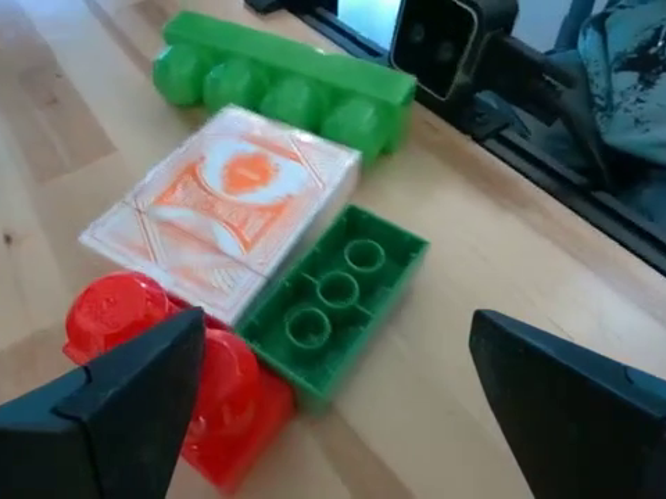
1. From where this photo was taken, how far away is pixel (151, 433)? Give it in centimeters.
~7.6cm
2. From where this photo was taken, how far away is pixel (158, 463)? Give it in centimeters.
~7.9cm
3. From where this photo was taken, how far away is pixel (190, 325)? Give it in centimeters.
~9.5cm
4. From where this photo was taken, how far away is pixel (586, 433)? Give it in centimeters.
~7.3cm
5. From where this photo was taken, how far away is pixel (465, 229)? Give it in centimeters.
~14.6cm
6. From where this photo was taken, how far away is pixel (557, 469)? Give it in centimeters.
~8.0cm
7. i need the depth for pixel (548, 387)
Give it in centimeters.
~8.2cm
